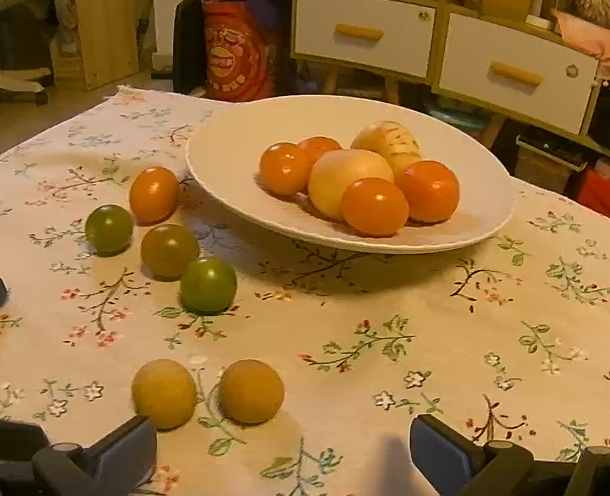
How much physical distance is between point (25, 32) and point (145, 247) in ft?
6.50

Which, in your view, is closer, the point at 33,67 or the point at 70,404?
the point at 70,404

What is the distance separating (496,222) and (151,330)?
19.0 cm

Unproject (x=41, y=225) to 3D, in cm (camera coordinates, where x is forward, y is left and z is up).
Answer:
(27.2, 17.8, 2.1)

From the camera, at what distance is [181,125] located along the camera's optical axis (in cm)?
40.7

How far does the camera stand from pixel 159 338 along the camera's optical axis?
0.20 meters

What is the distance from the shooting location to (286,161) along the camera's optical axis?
0.870ft

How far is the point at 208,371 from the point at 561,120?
102.9cm

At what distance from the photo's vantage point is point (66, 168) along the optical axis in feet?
1.08

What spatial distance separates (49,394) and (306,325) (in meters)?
0.13

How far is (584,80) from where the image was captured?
83.2 cm

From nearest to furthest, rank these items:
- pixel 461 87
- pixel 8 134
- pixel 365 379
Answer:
pixel 365 379, pixel 461 87, pixel 8 134

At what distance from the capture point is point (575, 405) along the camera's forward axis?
17.5 centimetres

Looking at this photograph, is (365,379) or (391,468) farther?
(365,379)

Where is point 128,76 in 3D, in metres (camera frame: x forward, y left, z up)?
(1.716, 0.722, 0.746)

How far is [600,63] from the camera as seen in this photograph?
78.9cm

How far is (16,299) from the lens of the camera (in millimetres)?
216

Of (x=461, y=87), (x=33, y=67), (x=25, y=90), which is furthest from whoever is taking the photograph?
(x=33, y=67)

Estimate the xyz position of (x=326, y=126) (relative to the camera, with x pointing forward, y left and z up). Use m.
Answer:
(0.353, -0.017, 0.097)

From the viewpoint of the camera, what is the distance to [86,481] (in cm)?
7.1

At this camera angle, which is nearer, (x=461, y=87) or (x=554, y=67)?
(x=554, y=67)

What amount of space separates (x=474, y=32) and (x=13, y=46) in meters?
1.81

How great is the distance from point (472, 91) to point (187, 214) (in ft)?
3.02
